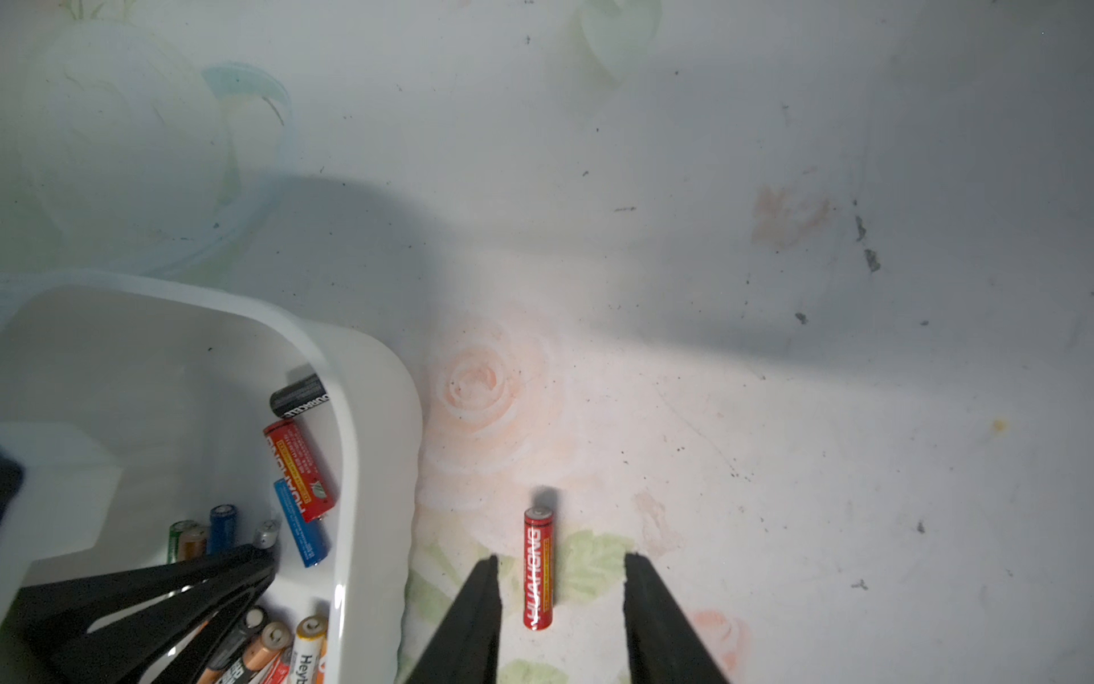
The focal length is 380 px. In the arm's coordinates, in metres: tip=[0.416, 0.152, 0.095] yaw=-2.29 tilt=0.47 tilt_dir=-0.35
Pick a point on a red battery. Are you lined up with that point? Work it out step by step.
Red battery: pixel (539, 569)
Where the gripper would land: (582, 463)
Offset right in the picture ≈ -0.017 m
Offset up in the picture ≈ -0.041 m
Picture right, in the arm's axes = (cos(yaw), sin(yaw)) = (cos(-2.29), sin(-2.29)) = (-0.659, -0.752)
Picture up, in the arm's axes = (-sin(yaw), cos(yaw)) = (0.752, -0.659)
Move = offset right × picture right + offset up × picture up = -0.017 × (-0.659, -0.752) + (-0.041) × (0.752, -0.659) = (-0.020, 0.040) m
Target = tip + move = (0.416, 0.152) + (-0.020, 0.040) = (0.396, 0.192) m
Distance to move = √((-0.020)² + 0.040²) = 0.045 m
Lined up (within 0.02 m)? 0.045 ≥ 0.02, so no
